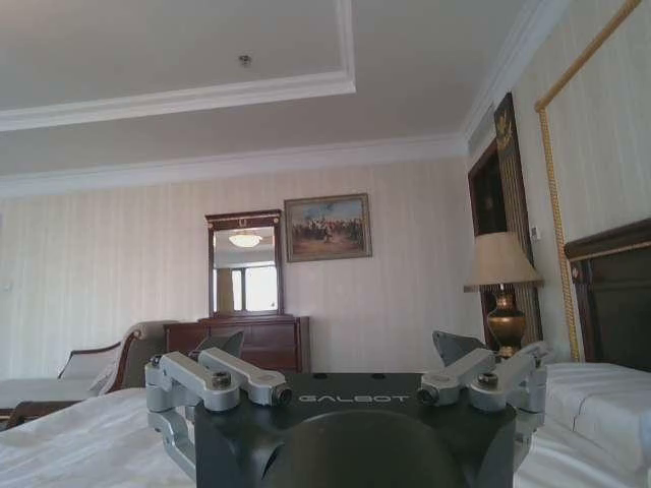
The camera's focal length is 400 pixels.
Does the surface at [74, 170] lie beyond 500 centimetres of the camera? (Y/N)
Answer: N
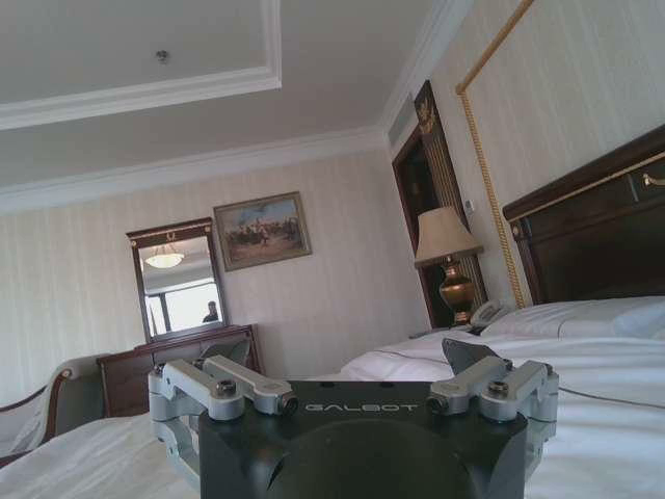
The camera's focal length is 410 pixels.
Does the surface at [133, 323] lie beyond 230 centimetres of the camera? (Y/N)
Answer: Y
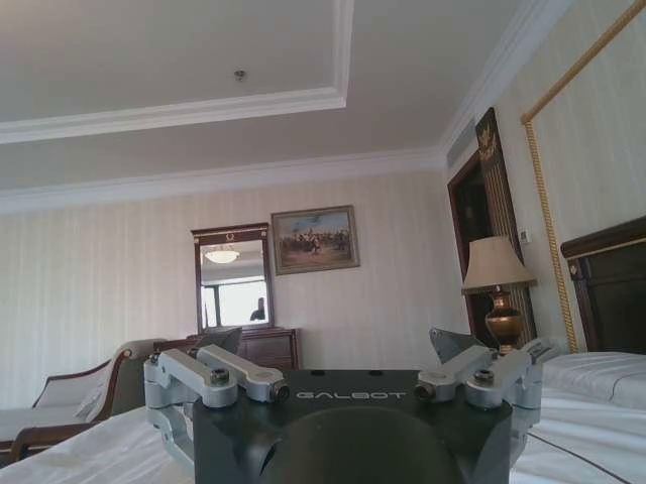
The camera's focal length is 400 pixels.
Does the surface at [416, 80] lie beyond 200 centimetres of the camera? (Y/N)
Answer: Y
